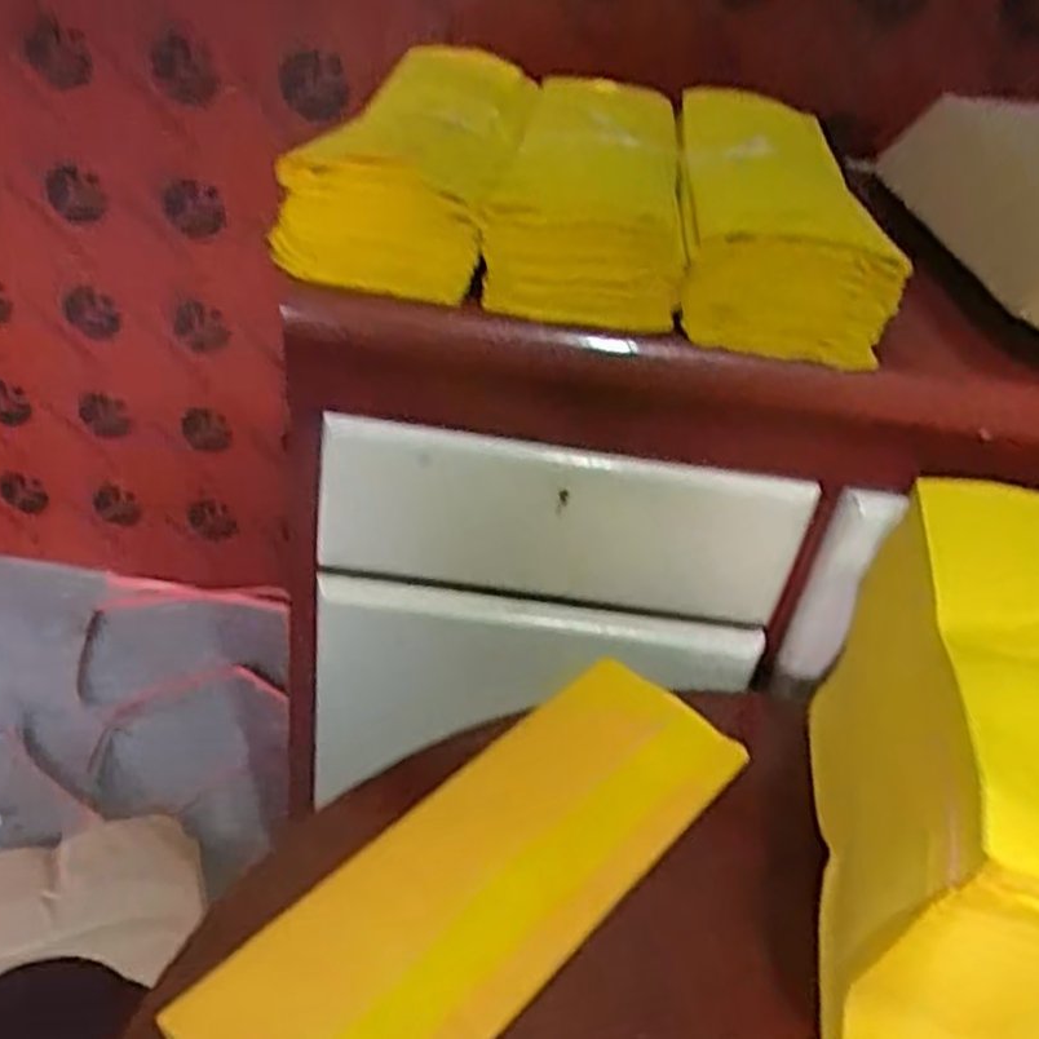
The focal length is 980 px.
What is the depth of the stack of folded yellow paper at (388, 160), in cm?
72.1
